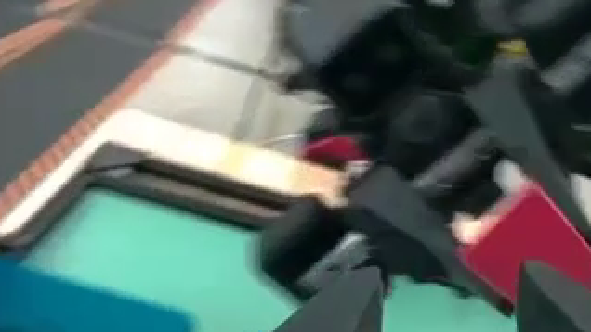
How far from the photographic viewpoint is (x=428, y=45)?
24.6cm

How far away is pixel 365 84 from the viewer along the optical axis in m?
0.250

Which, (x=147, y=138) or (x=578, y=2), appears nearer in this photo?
(x=578, y=2)

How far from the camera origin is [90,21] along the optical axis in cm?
292.8

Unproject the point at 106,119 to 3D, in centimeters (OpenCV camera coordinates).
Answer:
(-66.2, -16.6, 230.8)

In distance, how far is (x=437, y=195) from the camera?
245 millimetres

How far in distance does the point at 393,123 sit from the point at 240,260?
43.1 cm

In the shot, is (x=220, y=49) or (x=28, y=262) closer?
(x=28, y=262)

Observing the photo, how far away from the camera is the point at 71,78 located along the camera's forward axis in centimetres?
249.3

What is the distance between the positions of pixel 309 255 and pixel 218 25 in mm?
3063

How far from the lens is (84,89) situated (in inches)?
95.95

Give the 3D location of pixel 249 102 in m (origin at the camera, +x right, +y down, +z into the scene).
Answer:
(-0.180, -0.267, 2.632)

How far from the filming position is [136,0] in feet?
10.562

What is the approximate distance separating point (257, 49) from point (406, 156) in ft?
9.544

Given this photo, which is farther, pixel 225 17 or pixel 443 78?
pixel 225 17

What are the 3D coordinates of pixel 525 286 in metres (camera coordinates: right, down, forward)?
(0.038, 0.020, 0.096)

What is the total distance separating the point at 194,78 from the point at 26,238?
7.007 ft

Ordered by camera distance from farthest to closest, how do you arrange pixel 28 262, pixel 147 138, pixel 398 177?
1. pixel 147 138
2. pixel 28 262
3. pixel 398 177

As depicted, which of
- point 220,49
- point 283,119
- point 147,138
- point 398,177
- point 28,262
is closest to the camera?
point 398,177

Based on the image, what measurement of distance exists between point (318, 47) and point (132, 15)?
300.5cm

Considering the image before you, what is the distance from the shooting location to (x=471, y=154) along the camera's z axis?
0.798ft

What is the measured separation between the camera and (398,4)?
0.762 feet

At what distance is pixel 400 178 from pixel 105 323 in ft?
1.229
